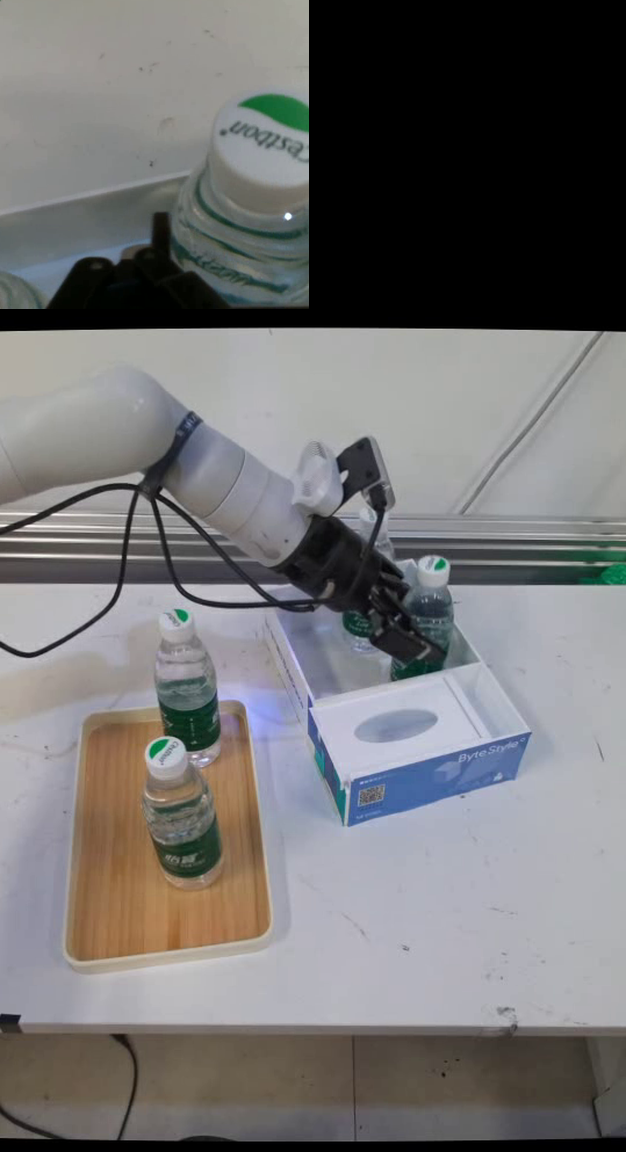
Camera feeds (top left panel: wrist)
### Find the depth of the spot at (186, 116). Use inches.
The camera is 13.9 in from the spot at (186, 116).

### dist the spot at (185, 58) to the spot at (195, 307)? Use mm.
308 mm

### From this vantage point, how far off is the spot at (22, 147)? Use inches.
The camera is 13.5 in from the spot at (22, 147).

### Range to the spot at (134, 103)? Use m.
Roughly 0.363 m from the viewpoint.

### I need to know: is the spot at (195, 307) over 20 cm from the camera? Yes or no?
No.

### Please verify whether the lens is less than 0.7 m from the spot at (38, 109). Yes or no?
Yes.

